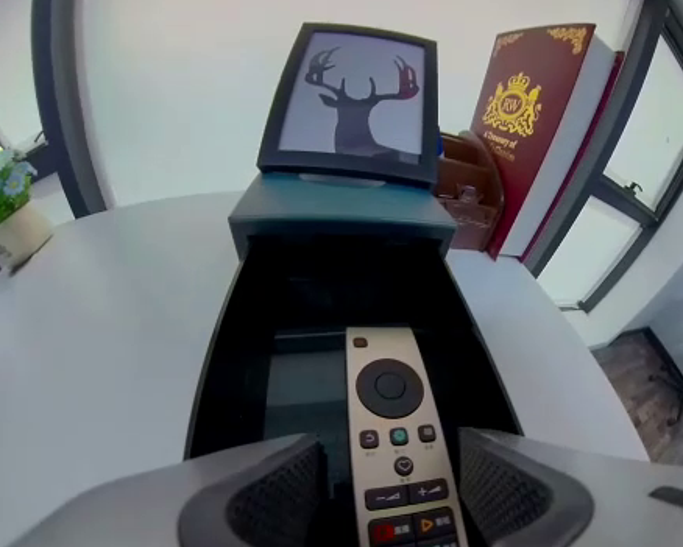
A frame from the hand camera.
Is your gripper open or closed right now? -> It is open.
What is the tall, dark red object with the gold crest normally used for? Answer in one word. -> Reading
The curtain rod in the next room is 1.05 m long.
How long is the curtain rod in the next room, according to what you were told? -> The curtain rod in the next room is 1.05 m long.
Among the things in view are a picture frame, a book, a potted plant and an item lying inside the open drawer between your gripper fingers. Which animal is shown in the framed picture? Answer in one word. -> Deer
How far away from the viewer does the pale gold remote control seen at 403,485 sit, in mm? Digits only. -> 75
